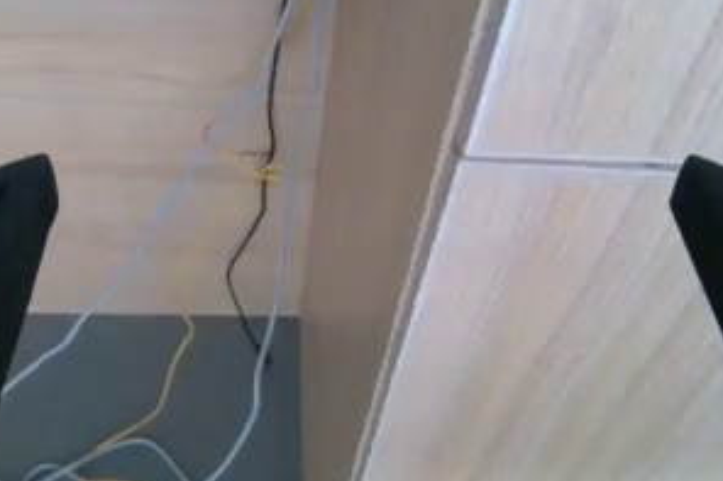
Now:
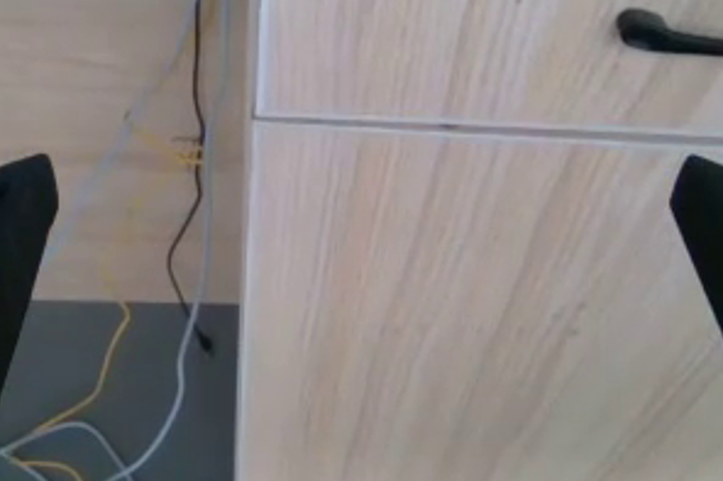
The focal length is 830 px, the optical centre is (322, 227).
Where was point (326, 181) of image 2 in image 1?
[517, 218]
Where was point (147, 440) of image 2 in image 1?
[218, 458]
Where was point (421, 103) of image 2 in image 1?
[632, 142]
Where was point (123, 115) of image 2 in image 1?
[192, 131]
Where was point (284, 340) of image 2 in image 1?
[436, 370]
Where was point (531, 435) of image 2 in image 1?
[657, 459]
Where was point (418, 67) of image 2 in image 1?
[638, 106]
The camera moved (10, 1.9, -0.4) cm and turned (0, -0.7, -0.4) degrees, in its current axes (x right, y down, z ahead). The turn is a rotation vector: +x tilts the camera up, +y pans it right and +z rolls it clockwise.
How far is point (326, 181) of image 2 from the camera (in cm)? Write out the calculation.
Same point in image 1: (517, 218)
Lens distortion: small
With the camera's turn undone = (517, 218) rotated by (0, 0.7, 0.4) degrees = (528, 219)
Disparity in x = 528 - 326 = 202 px
Pixels from centre = 528 - 322 = 206 px
Depth = (focal length × move right - pixels from centre × move ahead) / disparity = (830 × 10 - 206 × (-0.4)) / 202 = (8300 - (-82.4)) / 202 = 8382.4 / 202 = 41.5 cm
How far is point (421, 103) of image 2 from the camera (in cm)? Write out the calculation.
Same point in image 1: (632, 142)
Lens distortion: small
With the camera's turn undone = (632, 142) rotated by (0, 0.7, 0.4) degrees = (644, 144)
Disparity in x = 644 - 421 = 223 px
Pixels from centre = 644 - 322 = 322 px
Depth = (focal length × move right - pixels from centre × move ahead) / disparity = (830 × 10 - 322 × (-0.4)) / 223 = (8300 - (-128.8)) / 223 = 8428.8 / 223 = 37.8 cm
